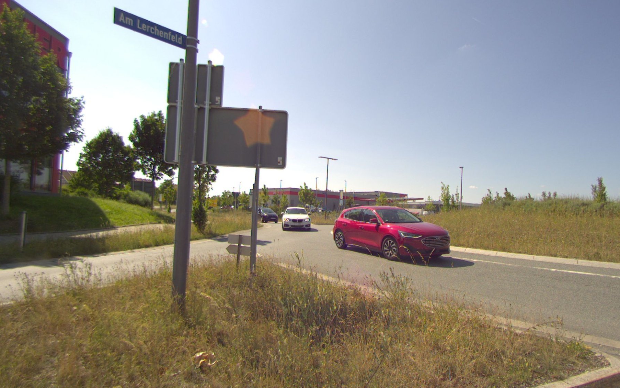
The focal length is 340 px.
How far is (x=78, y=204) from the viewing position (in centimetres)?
1904

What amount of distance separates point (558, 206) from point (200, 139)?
16.4 m

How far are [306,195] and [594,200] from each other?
55.4m

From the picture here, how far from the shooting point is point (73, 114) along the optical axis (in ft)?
48.7

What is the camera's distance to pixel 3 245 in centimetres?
868

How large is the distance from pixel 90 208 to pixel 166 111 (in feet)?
56.6

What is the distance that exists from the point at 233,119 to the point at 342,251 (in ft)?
19.3

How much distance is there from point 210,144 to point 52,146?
40.8ft

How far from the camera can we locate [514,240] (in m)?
11.0

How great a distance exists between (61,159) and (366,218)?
24750mm

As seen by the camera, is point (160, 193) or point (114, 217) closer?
point (114, 217)

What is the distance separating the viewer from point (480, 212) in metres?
16.6

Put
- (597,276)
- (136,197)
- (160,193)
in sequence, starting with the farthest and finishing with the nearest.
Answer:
1. (160,193)
2. (136,197)
3. (597,276)

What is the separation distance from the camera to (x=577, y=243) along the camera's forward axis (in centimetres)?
982

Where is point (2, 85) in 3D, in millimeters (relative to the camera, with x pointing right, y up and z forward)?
(-11263, 3809, 12754)

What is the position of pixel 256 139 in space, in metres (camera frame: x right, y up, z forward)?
(-0.83, 0.82, 5.31)

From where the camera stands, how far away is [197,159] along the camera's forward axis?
5316 mm

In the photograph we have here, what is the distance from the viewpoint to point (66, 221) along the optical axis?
609 inches

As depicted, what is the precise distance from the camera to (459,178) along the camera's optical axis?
41.3 m

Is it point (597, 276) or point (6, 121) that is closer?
point (597, 276)

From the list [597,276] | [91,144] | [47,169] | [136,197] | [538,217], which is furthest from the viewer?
[91,144]

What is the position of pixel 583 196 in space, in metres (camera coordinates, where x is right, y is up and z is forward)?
(15.10, -0.11, 18.29)

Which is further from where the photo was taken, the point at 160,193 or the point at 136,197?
the point at 160,193
